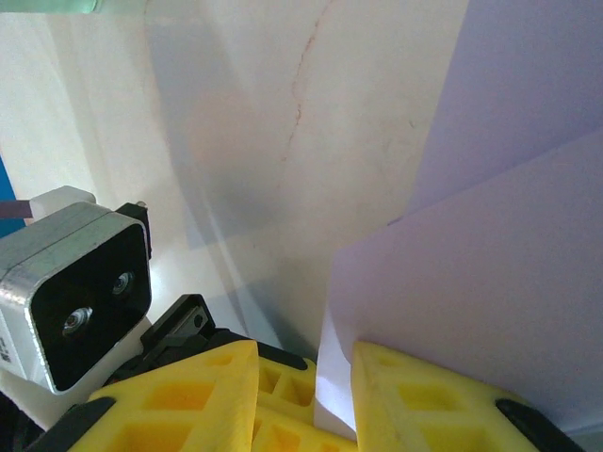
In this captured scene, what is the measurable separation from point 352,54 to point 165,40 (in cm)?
14.5

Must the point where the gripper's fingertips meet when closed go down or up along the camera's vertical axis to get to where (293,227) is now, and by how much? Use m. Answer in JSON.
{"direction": "up", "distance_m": 0.033}

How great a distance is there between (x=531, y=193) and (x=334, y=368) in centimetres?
7.9

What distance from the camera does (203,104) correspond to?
174 millimetres

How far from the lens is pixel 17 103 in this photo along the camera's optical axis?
1.808 ft

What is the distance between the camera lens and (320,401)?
0.12 m

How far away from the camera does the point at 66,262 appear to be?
0.09 metres

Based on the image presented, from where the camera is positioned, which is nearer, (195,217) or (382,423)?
(382,423)

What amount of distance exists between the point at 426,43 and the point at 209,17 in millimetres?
106

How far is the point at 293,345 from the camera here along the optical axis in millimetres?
161

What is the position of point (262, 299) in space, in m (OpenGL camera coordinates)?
(-0.018, -0.035, -0.177)

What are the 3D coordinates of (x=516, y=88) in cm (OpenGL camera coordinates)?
(3.6, 2.3, -6.1)

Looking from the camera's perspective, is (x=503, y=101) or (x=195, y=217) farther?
(x=195, y=217)

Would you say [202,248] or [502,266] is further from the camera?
[202,248]

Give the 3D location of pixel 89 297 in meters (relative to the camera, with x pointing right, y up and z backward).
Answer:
(-0.059, -0.020, -0.103)

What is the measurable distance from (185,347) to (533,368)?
0.12 meters

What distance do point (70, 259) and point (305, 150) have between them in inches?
2.83

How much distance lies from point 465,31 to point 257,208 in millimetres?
105

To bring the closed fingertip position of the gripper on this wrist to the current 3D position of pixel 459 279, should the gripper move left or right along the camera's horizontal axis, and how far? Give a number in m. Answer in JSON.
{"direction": "right", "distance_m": 0.033}

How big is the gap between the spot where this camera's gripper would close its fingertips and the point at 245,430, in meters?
0.02

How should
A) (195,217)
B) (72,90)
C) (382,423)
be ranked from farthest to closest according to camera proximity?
(72,90), (195,217), (382,423)

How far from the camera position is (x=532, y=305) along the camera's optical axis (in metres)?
0.07

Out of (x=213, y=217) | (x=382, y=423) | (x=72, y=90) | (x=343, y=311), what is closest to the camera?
(x=382, y=423)

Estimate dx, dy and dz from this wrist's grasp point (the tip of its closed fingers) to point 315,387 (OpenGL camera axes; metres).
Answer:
(0.004, -0.023, -0.035)

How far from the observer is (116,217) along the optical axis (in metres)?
0.11

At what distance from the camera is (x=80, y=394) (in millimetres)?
132

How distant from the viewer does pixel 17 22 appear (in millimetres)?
530
